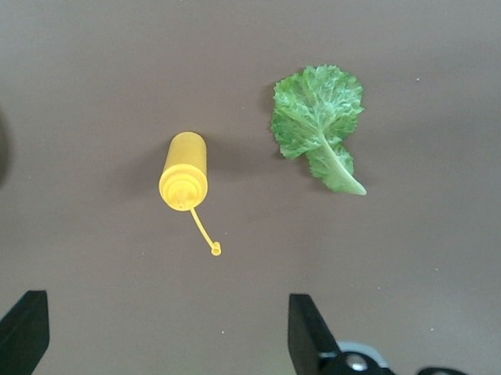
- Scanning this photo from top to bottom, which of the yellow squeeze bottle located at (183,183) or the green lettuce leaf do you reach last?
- the yellow squeeze bottle
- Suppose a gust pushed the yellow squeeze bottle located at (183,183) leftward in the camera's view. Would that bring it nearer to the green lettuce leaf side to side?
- no
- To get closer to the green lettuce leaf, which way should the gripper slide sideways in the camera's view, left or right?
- right
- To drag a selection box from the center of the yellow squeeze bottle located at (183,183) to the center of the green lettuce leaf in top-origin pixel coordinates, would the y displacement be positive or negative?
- negative
